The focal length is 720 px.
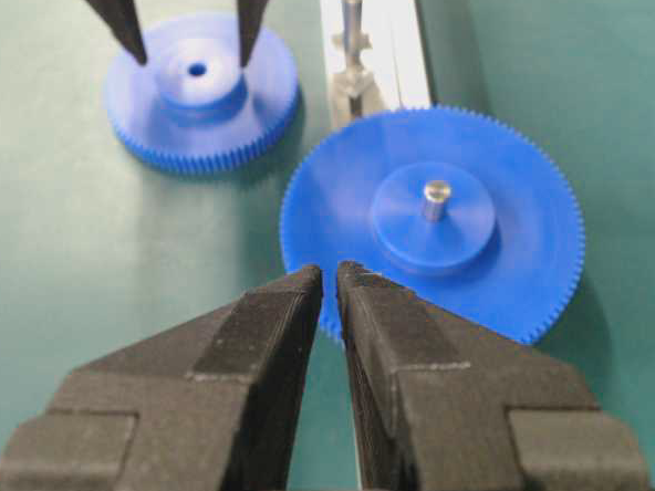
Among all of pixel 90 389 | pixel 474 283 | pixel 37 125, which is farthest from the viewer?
pixel 37 125

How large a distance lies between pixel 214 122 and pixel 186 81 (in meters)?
0.03

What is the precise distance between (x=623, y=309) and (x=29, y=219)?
0.33 metres

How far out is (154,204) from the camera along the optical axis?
0.42 metres

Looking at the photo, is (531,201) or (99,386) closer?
(99,386)

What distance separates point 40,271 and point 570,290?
10.94 inches

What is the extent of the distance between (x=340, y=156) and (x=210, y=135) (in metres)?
0.09

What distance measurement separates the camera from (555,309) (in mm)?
326

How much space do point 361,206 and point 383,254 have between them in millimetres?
28

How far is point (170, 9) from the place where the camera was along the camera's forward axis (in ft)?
1.61

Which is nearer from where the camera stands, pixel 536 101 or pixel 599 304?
pixel 599 304

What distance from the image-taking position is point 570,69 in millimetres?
459

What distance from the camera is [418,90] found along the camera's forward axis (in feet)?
1.44

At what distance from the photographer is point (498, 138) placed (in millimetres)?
370

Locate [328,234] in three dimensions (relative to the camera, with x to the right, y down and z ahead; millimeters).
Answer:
(0, -5, 348)

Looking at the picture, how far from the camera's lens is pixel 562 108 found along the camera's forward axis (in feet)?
1.46

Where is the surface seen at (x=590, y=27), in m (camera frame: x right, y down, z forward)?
(0.174, -0.144, 0.477)

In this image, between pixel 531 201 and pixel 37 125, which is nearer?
pixel 531 201

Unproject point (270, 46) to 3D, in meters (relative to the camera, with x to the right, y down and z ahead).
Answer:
(-0.035, -0.122, 0.444)

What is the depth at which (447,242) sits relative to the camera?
33.2 centimetres

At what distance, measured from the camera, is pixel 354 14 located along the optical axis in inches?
15.29

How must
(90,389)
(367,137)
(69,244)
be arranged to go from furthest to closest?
1. (69,244)
2. (367,137)
3. (90,389)
